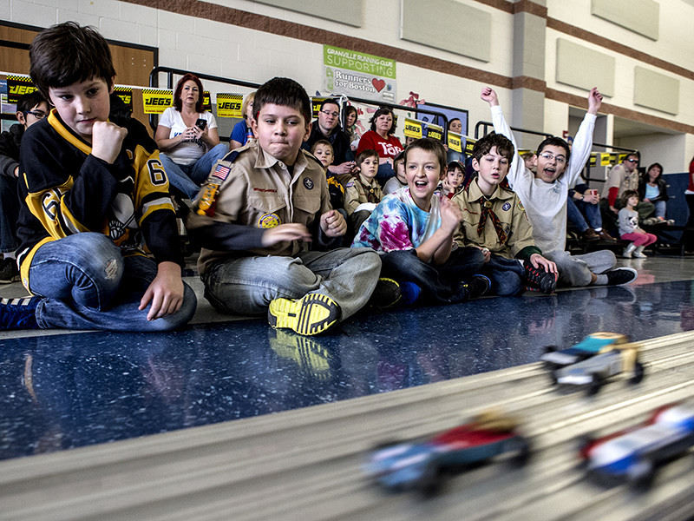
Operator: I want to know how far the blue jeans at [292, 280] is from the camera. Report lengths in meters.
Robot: 2.081 m
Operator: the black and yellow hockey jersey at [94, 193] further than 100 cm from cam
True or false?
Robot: true
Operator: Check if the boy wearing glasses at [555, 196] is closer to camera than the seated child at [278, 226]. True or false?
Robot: false
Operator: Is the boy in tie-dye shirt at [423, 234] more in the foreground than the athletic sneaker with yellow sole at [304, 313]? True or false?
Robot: false
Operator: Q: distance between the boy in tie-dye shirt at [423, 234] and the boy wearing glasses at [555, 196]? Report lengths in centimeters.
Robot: 111.8 cm
